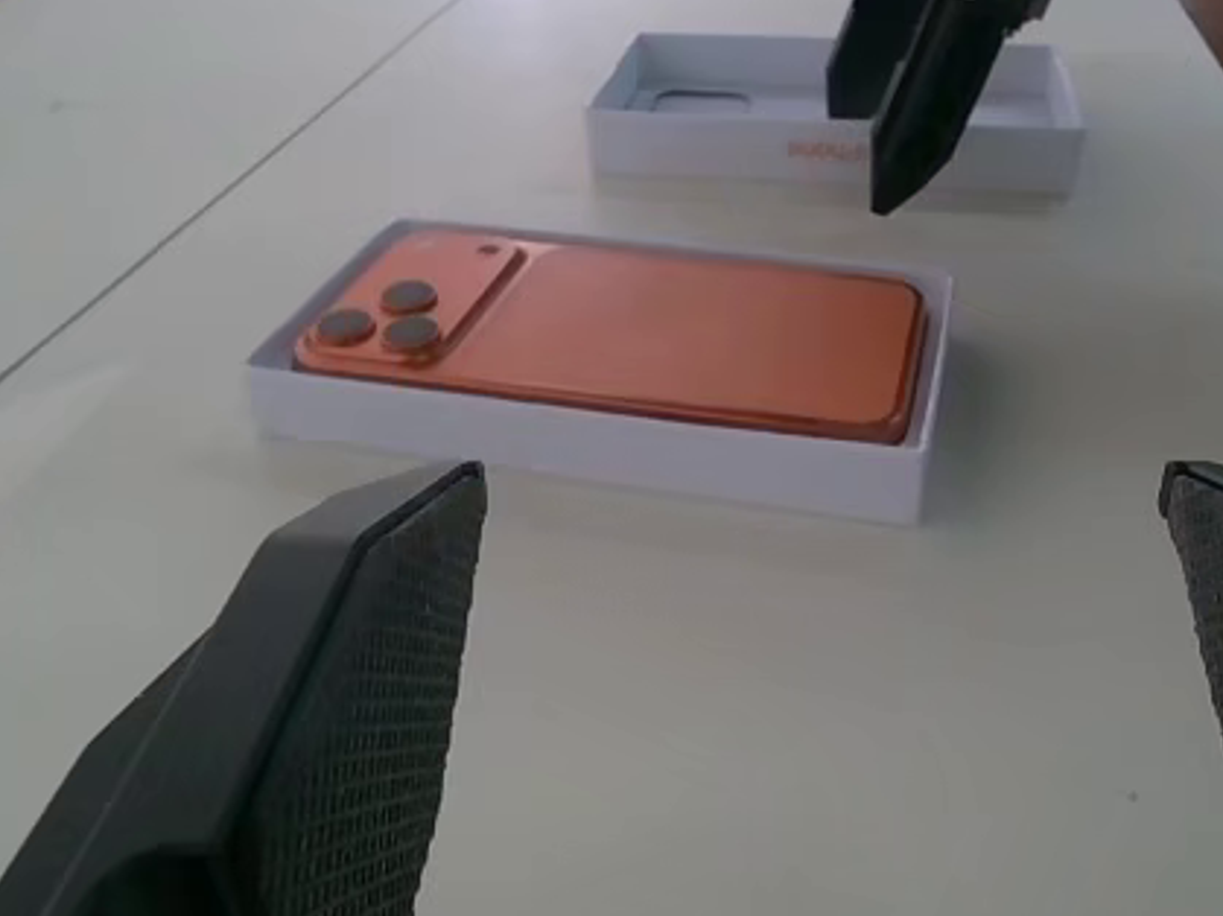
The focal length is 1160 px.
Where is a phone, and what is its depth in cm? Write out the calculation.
Position in the image: (734, 342)
Edges: (337, 294), (917, 363)
Apparent span = sqrt((917 - 337)^2 + (363 - 294)^2) = 584 px
Physical span ≈ 16.1 cm
Distance from the camera = focal length * physical span / apparent span = 1160 * 16.1 / 584 = 32.0 cm
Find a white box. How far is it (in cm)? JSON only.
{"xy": [655, 453], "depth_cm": 28.0}
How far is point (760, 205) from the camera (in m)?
0.417
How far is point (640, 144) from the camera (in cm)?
44.0
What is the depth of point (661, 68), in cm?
48.1
